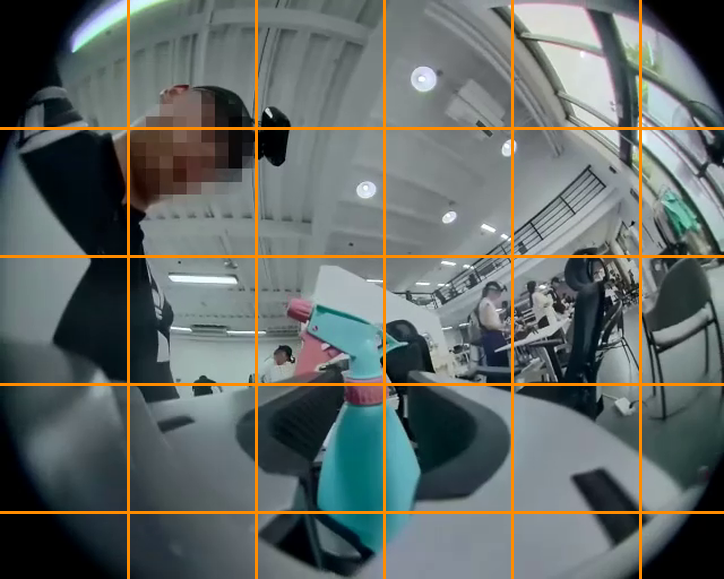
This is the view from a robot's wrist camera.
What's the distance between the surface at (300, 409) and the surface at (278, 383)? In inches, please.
The distance is about 0.8 inches.

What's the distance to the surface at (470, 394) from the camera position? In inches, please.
2.5 inches.

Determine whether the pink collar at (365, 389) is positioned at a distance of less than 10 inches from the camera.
yep

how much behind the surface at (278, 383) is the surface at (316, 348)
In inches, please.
1.5 inches farther.

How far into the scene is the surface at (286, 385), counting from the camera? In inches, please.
It's 3.0 inches away.

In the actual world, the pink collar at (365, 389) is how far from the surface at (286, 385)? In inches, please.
Somewhere around 2.0 inches.

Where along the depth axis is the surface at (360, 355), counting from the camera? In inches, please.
Depth: 4.1 inches.

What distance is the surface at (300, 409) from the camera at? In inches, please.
Around 2.5 inches.

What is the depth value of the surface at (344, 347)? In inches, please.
The camera is 4.3 inches from the surface at (344, 347).

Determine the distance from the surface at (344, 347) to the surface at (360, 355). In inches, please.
Just about 0.5 inches.

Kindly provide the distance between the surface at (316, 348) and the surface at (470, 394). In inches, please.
It's about 3.8 inches.

